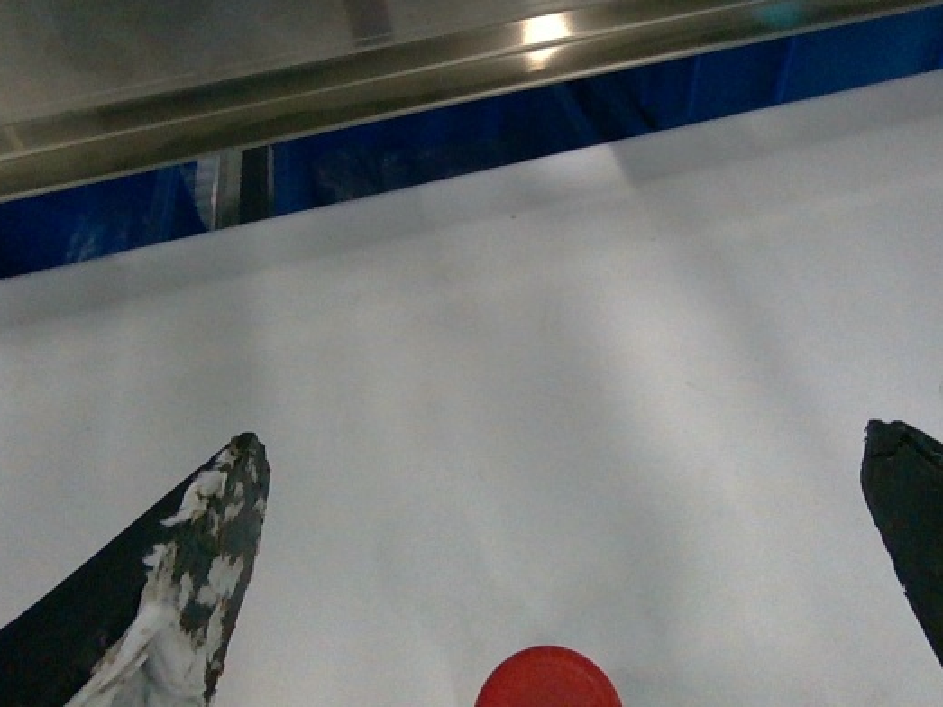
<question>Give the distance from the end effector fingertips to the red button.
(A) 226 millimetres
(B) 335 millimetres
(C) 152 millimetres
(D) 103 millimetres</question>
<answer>D</answer>
